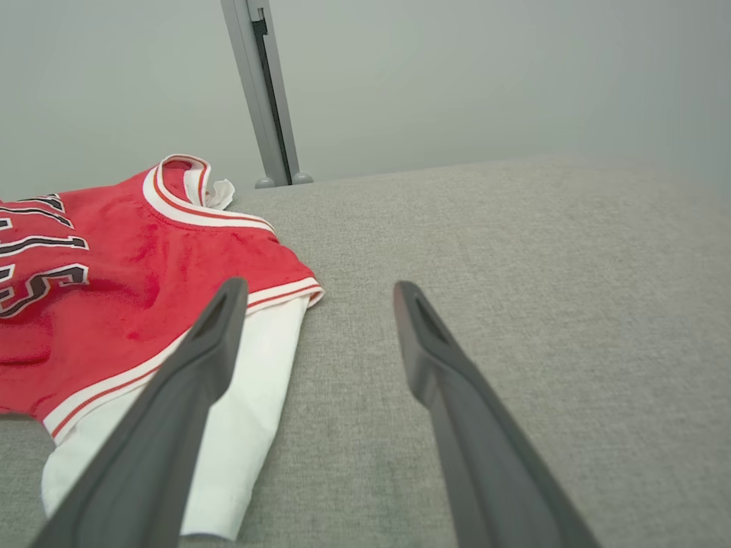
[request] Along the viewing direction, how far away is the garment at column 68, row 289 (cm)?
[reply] 20.6 cm from the camera.
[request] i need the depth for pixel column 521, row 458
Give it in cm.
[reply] Estimated at 6.6 cm.
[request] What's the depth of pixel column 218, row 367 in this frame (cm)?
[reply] Looks like 8.0 cm.
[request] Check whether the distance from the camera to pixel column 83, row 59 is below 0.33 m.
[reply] No.
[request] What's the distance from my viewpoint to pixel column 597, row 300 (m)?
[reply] Maybe 0.225 m.
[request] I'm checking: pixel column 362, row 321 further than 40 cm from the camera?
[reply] No.
